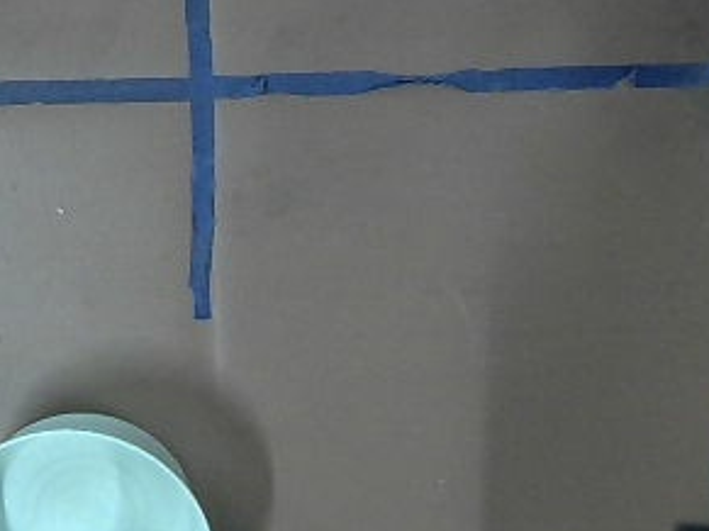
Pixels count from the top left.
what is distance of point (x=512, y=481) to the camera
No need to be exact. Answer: 52 cm
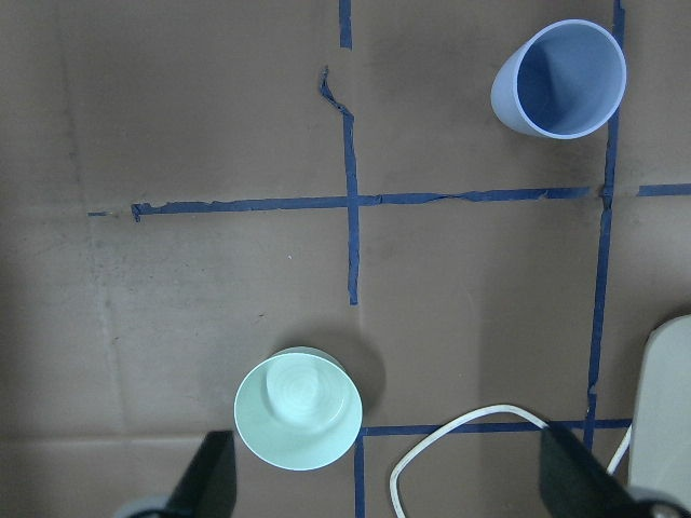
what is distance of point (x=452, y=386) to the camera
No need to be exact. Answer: 50 cm
